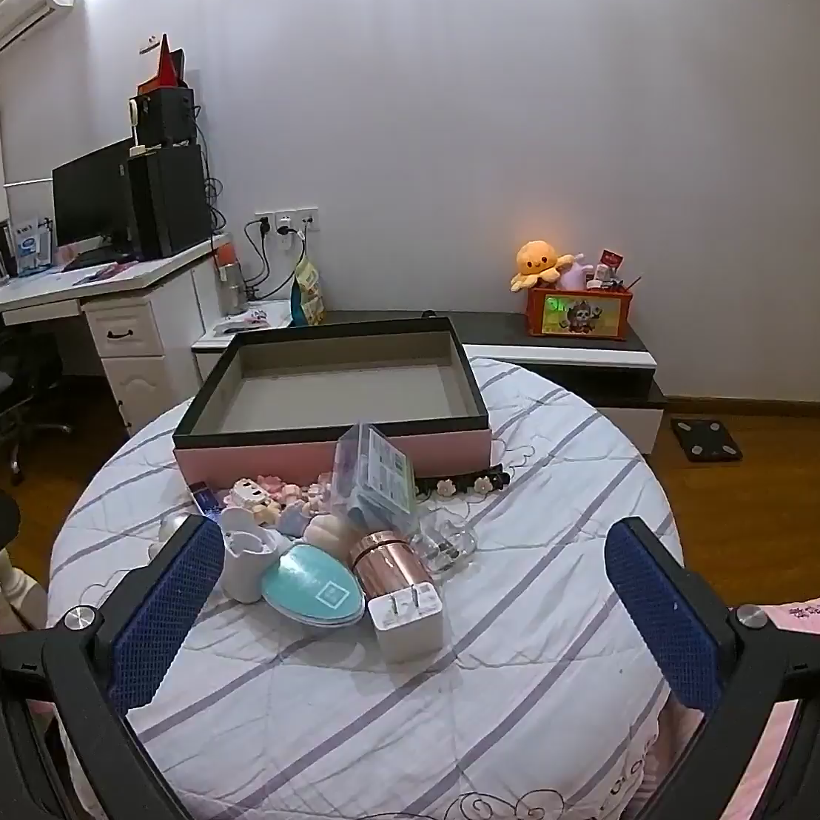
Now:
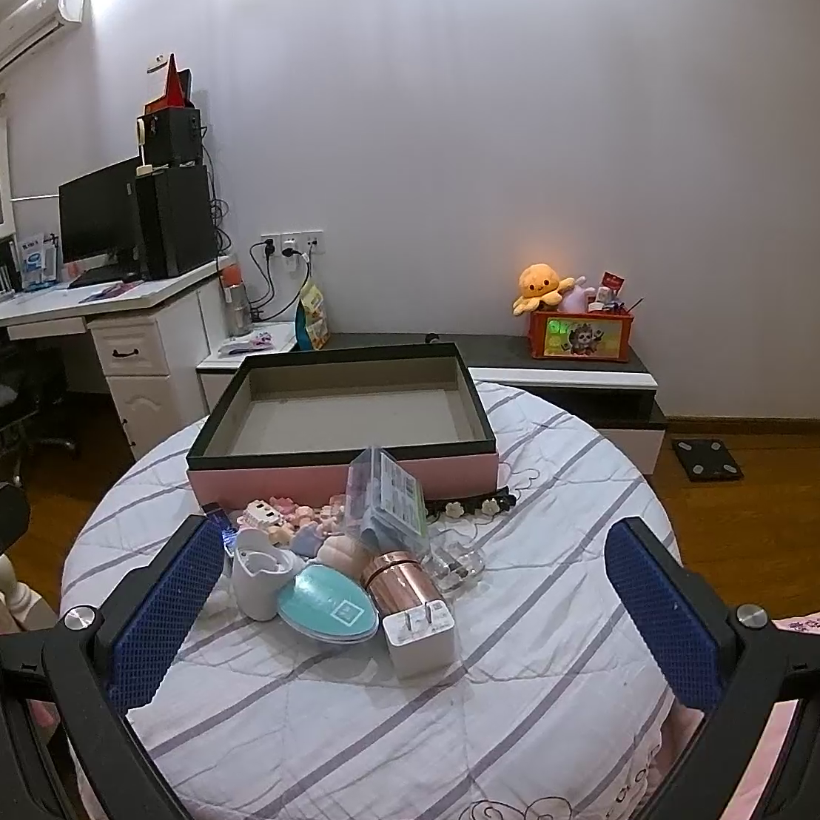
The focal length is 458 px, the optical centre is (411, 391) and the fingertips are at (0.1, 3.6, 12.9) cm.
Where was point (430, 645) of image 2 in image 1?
[417, 630]
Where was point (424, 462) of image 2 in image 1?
[415, 438]
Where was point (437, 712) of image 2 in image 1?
[425, 699]
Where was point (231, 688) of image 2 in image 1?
[215, 674]
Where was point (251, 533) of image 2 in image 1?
[236, 512]
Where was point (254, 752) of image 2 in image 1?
[238, 740]
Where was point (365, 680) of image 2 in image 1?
[351, 665]
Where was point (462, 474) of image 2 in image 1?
[454, 451]
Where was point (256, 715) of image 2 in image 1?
[239, 701]
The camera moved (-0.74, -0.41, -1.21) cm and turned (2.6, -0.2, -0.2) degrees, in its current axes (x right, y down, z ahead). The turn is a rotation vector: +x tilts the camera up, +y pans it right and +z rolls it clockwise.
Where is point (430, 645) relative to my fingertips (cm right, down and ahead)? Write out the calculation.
In image 1: (417, 630)
Lens distortion: too large to triangulate
Depth by eye: about 24.0 cm
Right of the camera: about 1.1 cm
Down from the camera: about 15.0 cm
Offset = (right, down, depth) - fingertips = (1.1, 15.0, 24.0) - (0.1, 3.6, 12.9) = (1.0, 11.4, 11.1) cm
Would the fingertips close on that exact spot? no
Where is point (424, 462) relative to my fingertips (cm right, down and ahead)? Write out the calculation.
In image 1: (415, 438)
Lens distortion: small
Without the rotation = (415, 438) rotated by (-2.6, 0.2, 0.2) degrees = (416, 459)
Shift in x = 416 - 424 = -8 px, too small to triangulate
Depth by eye: about 38.5 cm
Right of the camera = (x - centre x) * depth / focal length = (424 - 411) * 38.5 / 458 = 1.1 cm
Down from the camera = (y - centre y) * depth / focal length = (462 - 391) * 38.5 / 458 = 6.0 cm
Offset = (right, down, depth) - fingertips = (1.1, 6.0, 38.5) - (0.1, 3.6, 12.9) = (1.0, 2.4, 25.6) cm
Would the fingertips close on that exact spot? no
